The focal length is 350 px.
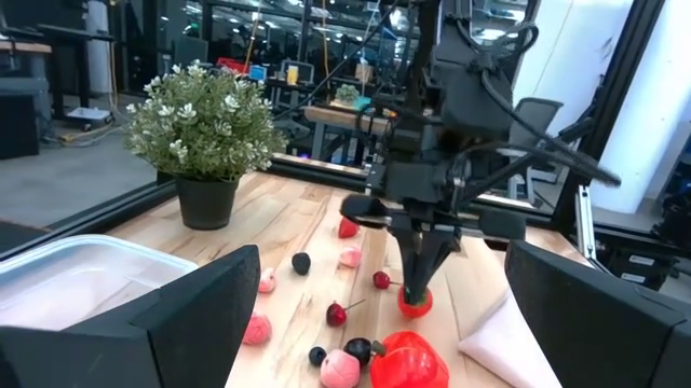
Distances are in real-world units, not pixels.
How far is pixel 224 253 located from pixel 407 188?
0.272m

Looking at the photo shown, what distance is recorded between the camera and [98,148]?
11.395ft

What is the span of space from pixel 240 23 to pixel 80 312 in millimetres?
4822

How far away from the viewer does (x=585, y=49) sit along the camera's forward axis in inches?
166.91

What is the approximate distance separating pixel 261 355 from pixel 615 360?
0.996ft

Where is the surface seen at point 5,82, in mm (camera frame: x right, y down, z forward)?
(-2860, -959, 2890)

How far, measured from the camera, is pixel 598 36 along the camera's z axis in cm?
416.0

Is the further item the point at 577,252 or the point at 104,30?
the point at 104,30

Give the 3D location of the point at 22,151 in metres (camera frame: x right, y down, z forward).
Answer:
(-2.756, -0.387, 2.913)

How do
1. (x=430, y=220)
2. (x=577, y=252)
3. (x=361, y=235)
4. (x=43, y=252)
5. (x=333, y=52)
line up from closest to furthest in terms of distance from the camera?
(x=43, y=252) < (x=430, y=220) < (x=361, y=235) < (x=577, y=252) < (x=333, y=52)

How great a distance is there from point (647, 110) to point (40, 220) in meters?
5.822

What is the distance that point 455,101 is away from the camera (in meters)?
0.314

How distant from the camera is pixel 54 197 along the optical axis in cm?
234.8

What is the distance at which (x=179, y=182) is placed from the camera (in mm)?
481

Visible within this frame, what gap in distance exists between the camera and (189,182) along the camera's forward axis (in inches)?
18.68

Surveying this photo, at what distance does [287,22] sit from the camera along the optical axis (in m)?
4.360

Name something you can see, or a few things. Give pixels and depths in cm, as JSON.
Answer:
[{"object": "small red strawberry-like toy fruit", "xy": [416, 302], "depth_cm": 36.2}]

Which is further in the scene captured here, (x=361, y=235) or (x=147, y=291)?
(x=361, y=235)
